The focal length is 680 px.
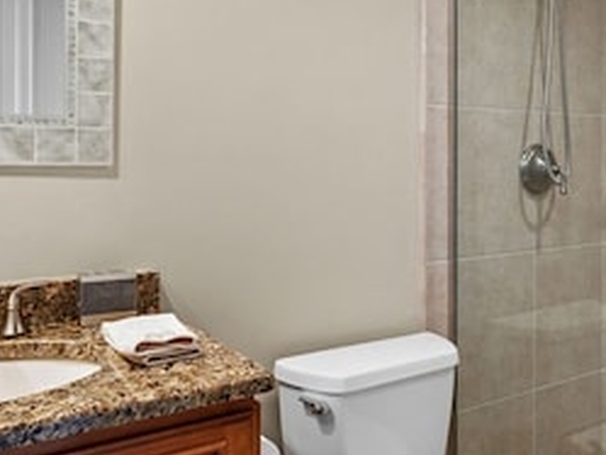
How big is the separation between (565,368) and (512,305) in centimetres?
24

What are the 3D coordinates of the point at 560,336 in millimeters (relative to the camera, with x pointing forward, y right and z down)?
(2058, 798, 332)

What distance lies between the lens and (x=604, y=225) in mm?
1930

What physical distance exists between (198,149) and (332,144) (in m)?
0.39

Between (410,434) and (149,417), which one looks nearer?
(149,417)

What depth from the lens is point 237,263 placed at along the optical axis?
1.81 m

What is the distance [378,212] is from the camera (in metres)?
2.01

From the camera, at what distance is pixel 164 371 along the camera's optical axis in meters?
1.27

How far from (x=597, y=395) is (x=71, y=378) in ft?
4.75

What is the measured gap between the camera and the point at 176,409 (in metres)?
1.15

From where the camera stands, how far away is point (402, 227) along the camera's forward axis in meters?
2.06

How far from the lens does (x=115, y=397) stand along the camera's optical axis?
1120mm

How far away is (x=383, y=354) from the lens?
1.82 m

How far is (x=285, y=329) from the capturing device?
6.19ft

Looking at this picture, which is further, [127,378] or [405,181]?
[405,181]

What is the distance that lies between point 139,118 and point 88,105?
118 mm

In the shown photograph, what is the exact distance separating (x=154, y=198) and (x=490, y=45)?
111 cm

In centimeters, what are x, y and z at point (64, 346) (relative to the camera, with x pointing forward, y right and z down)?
(145, -46, 23)

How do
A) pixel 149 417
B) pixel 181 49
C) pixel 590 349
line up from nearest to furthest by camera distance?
1. pixel 149 417
2. pixel 181 49
3. pixel 590 349

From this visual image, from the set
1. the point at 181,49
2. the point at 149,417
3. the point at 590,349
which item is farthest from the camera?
the point at 590,349

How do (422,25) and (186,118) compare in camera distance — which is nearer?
(186,118)

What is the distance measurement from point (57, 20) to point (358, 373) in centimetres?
107

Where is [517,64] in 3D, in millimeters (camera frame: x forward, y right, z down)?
(2007, 666, -504)
